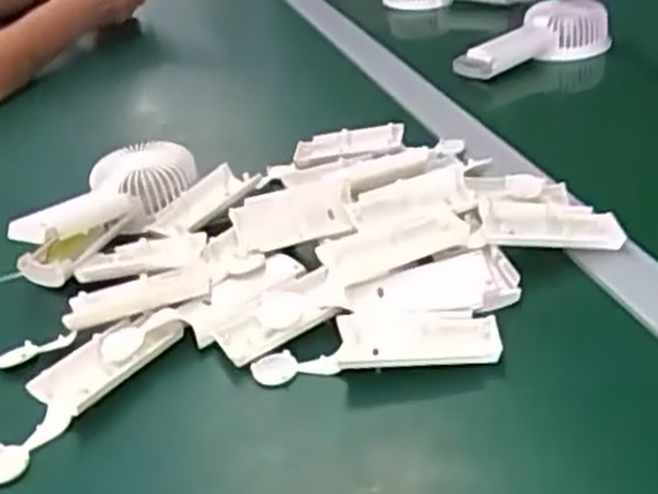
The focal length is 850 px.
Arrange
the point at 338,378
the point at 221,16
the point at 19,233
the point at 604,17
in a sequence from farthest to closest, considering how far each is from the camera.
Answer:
the point at 221,16 > the point at 604,17 > the point at 19,233 > the point at 338,378

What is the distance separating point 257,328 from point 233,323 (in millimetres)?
15

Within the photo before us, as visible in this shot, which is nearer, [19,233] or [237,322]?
[237,322]

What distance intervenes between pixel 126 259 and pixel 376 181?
0.587ft

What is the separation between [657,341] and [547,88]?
441mm

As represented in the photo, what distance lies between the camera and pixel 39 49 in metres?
1.218

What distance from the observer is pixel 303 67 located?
0.976 meters

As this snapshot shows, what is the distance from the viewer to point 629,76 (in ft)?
2.773

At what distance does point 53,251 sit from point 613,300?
0.370m

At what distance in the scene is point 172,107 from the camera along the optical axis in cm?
107.0

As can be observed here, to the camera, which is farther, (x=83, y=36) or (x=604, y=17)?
(x=83, y=36)

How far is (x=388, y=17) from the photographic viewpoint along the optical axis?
1072 millimetres

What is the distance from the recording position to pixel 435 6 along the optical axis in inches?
39.76

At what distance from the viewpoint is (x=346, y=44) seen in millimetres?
1026

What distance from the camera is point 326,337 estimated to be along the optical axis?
494 millimetres

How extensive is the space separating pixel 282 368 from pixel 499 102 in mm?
446

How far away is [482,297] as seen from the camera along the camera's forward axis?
482 mm

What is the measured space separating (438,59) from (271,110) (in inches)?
9.01

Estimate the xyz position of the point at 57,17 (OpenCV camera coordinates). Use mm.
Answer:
(-384, -323, 1210)

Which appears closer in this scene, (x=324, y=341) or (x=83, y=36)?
(x=324, y=341)

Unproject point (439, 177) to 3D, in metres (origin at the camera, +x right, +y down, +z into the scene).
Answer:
(0.075, -0.047, 0.573)

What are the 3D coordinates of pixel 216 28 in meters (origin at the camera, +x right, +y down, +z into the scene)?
(-0.151, -0.293, 1.144)

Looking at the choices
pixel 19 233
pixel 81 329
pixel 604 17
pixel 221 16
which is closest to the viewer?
pixel 81 329
